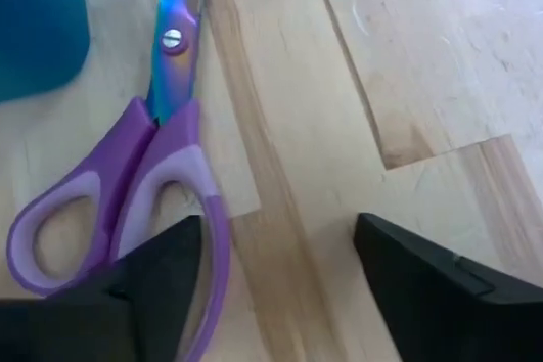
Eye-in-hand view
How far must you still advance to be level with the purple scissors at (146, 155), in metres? Close to 0.011 metres.
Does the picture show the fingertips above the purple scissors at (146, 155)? No.
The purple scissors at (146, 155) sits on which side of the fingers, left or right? Left, I think.
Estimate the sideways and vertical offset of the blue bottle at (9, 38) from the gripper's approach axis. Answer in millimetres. To line the gripper up with the blue bottle at (9, 38) in its own frame, it should move 80 millimetres to the left and 59 millimetres up.
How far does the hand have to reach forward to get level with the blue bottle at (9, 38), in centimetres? Approximately 0.6 centimetres.
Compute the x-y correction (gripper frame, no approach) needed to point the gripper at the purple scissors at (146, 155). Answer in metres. Go 0.047 metres to the left and 0.022 metres up.
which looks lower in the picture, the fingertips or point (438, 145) The fingertips are lower in the picture.
